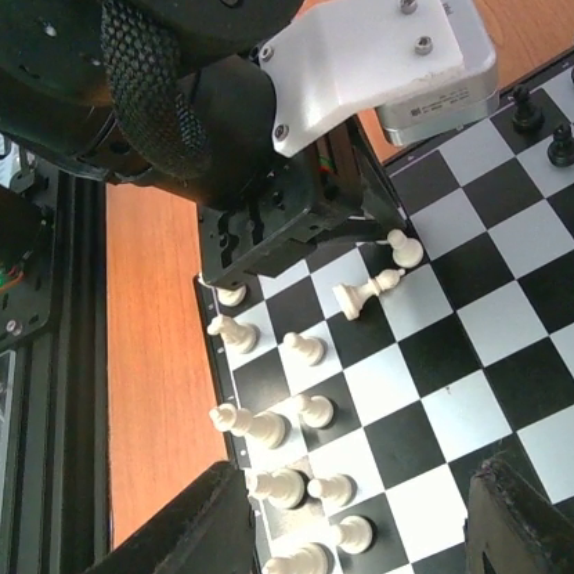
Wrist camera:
Operator: Is the small cream-white pawn seen at (306, 565) rightward of where the gripper currently is? (yes/no)
Robot: no
Operator: how far is the small cream-white pawn seen at (306, 565) off the gripper line vertically in the hand cam
Report lengths in inches. Positive means down.
Robot: 5.4
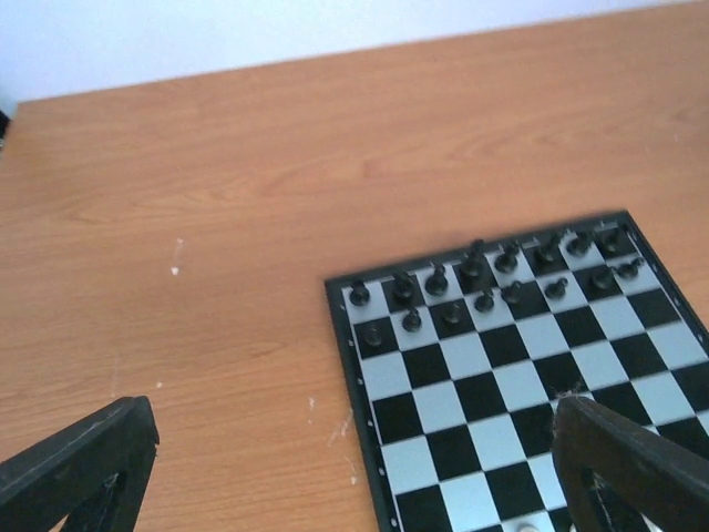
Operator: Is the black-and-silver checkerboard seen at (454, 403) rightward of where the gripper currently is? (yes/no)
Robot: yes
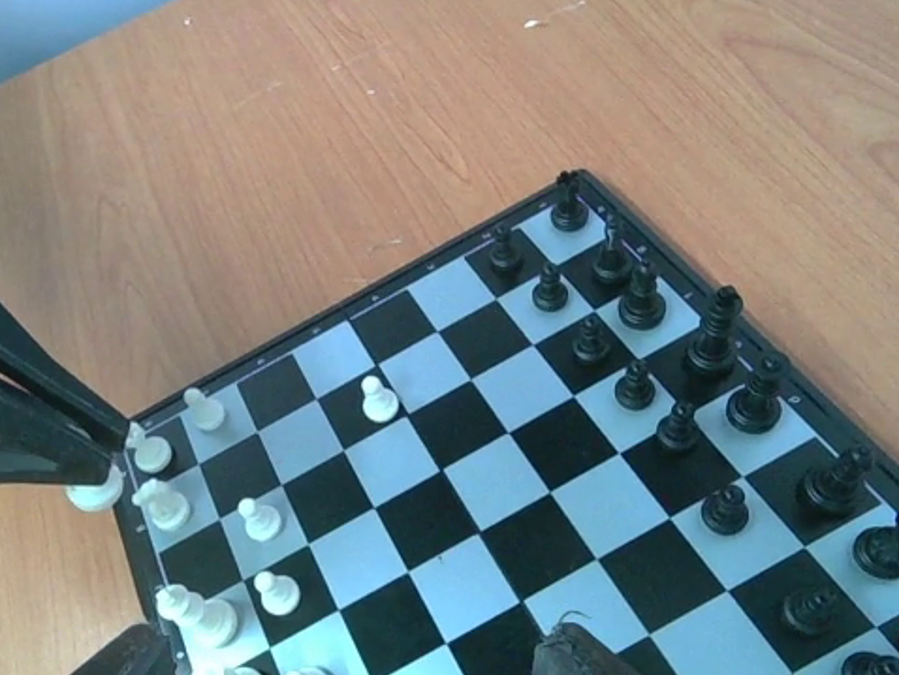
Operator: Is the black-and-silver checkerboard seen at (518, 502) rightward of where the gripper currently is? (yes/no)
Robot: yes
